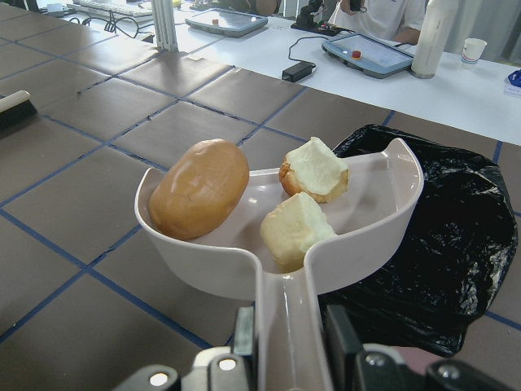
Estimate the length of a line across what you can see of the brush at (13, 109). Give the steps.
True size: about 5.8 cm
Edge pixels: (8, 96), (19, 121)
Size in pixels = sqrt((19 - 8)^2 + (121 - 96)^2) = 27 px
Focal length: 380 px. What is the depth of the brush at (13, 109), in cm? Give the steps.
Distance = focal length * true size / size in pixels = 380 * 5.8 / 27 = 81.6 cm
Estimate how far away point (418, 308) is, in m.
0.417
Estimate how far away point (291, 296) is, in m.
0.168
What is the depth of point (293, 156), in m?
0.269
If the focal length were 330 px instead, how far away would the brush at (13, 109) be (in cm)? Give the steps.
Distance = focal length * true size / size in pixels = 330 * 5.8 / 27 = 70.9 cm
